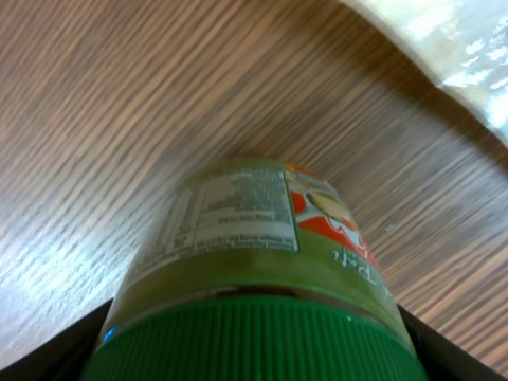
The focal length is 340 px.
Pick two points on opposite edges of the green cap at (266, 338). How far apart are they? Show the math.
Actual size ~ 5.1 cm
Endpoints: (111, 338), (396, 338)
Apparent size = 396 - 111 = 285 px
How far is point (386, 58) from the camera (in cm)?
12.3
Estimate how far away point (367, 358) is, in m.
0.055
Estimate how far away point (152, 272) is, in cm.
7.0
